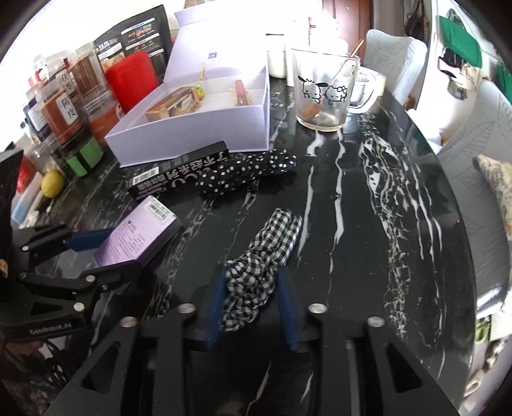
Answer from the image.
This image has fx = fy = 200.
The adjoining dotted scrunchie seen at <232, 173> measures 2 cm across.
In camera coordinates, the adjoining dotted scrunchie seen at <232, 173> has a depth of 17 cm.
